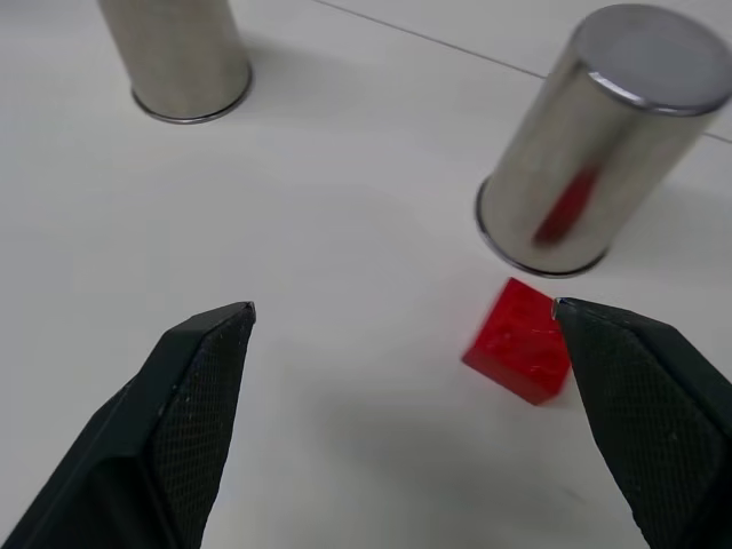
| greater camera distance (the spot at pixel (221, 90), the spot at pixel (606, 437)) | The spot at pixel (221, 90). |
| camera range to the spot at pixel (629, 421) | 2.9 in. |
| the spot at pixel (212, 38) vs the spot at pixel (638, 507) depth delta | 5.1 in. |
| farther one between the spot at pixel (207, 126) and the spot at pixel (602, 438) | The spot at pixel (207, 126). |
